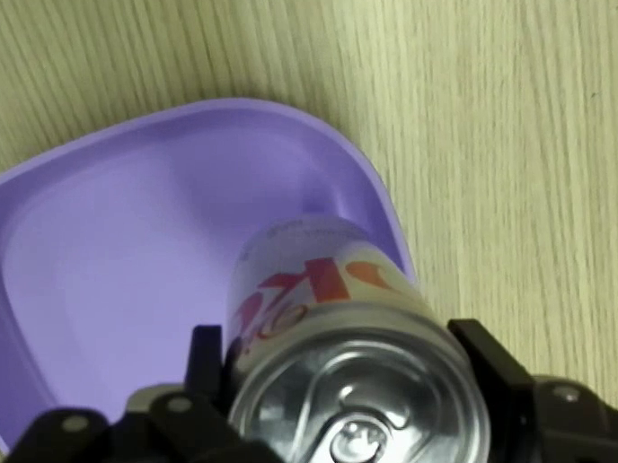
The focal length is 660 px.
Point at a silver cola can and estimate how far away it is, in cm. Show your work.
Position in the image: (358, 400)
Edges: (230, 364), (465, 356)
Span in the image = √((465 - 230)² + (364 - 356)²) = 235 px
Actual span ≈ 5.0 cm
Depth = focal length · actual span / span in the image = 660 · 5.0 / 235 = 14.0 cm
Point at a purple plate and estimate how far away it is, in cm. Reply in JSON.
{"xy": [91, 243], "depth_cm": 27.4}
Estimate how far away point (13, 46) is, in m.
0.243
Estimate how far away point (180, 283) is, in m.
0.282
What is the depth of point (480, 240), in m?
0.275
